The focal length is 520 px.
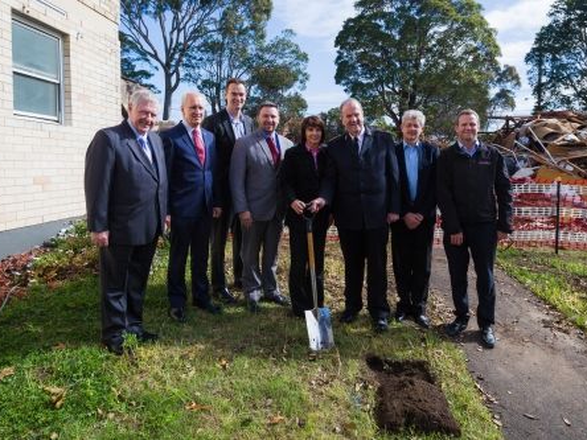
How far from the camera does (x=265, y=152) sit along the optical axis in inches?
193

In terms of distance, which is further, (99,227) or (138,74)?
(138,74)

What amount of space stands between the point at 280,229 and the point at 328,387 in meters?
1.94

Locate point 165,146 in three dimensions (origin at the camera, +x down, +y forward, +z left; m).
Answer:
(-0.64, 4.54, 1.10)

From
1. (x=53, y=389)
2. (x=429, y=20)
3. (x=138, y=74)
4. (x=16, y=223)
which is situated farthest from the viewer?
(x=138, y=74)

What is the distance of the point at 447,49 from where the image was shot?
3090cm

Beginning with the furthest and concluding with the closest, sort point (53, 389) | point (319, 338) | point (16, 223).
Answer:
point (16, 223), point (319, 338), point (53, 389)

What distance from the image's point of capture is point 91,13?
875 centimetres

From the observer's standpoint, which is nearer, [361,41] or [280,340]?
[280,340]

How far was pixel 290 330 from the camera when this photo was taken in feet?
15.0

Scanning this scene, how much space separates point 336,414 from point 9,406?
6.63 ft

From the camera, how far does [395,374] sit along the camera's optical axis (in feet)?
12.9

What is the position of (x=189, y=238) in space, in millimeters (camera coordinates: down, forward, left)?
(167, 4746, 933)

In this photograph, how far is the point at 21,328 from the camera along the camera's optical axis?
455 cm

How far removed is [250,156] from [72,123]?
4.55m

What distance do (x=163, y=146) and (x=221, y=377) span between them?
1996mm

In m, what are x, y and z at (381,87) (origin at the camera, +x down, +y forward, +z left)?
(-8.34, 32.63, -5.56)

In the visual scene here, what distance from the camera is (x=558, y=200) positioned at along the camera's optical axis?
849 cm

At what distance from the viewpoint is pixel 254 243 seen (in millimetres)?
5096

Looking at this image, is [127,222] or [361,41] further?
[361,41]

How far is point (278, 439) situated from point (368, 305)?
2.00 m

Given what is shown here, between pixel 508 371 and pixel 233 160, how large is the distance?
298 centimetres

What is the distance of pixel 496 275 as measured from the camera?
6992 millimetres
